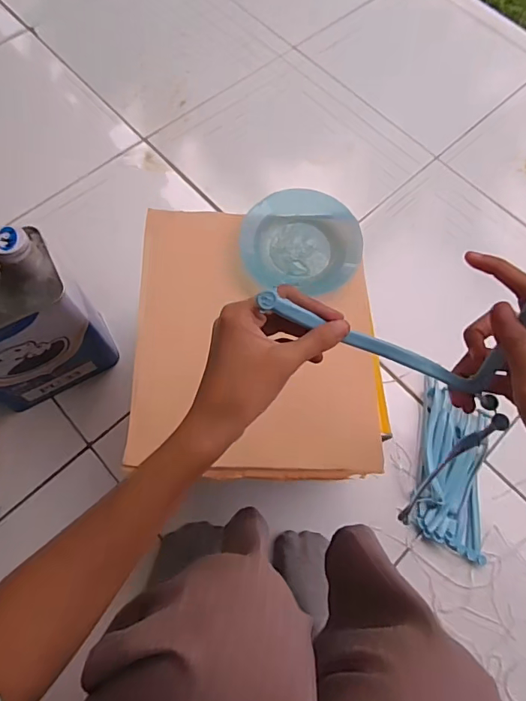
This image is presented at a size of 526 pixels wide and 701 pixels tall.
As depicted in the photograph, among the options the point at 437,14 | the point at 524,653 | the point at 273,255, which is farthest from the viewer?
the point at 437,14

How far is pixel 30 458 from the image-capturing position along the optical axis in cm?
67.5

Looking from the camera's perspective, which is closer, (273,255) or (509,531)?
(273,255)

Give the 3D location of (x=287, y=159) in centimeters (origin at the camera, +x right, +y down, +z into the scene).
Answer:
(4.9, -39.2, 91.0)

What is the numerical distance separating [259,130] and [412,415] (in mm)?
631

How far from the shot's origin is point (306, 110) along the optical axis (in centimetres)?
91.6

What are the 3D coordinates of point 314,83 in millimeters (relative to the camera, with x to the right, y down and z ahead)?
(107, -561, 922)

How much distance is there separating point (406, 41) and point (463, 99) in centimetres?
20.9

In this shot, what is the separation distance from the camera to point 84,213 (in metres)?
0.834

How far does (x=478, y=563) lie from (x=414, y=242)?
1.792 feet

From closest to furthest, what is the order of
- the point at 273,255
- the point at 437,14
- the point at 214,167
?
the point at 273,255, the point at 214,167, the point at 437,14

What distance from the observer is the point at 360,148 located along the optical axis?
0.894m

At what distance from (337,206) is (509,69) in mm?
781

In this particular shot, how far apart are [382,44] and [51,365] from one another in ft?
3.198

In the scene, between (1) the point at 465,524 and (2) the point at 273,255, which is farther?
(1) the point at 465,524

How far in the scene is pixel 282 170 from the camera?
2.978ft

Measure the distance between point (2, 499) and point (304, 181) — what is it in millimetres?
741

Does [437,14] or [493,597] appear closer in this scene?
[493,597]

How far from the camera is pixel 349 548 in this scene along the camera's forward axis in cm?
45.8

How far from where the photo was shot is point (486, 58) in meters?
0.961

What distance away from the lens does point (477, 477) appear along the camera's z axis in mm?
666

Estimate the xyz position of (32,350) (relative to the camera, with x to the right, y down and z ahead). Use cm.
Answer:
(-26.7, -0.3, 54.1)

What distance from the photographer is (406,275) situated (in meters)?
0.895
